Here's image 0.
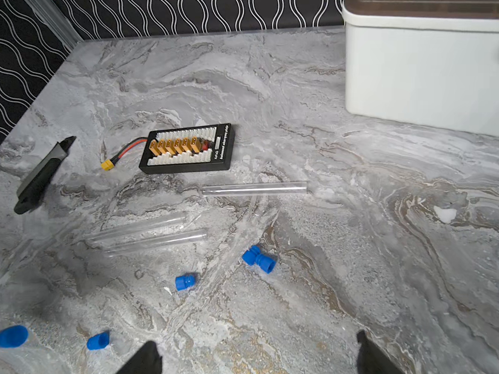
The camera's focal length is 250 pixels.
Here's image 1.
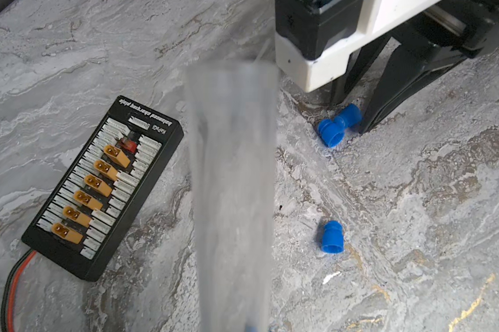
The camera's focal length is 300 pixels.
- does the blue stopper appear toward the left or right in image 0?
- left
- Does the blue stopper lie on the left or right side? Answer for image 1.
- right
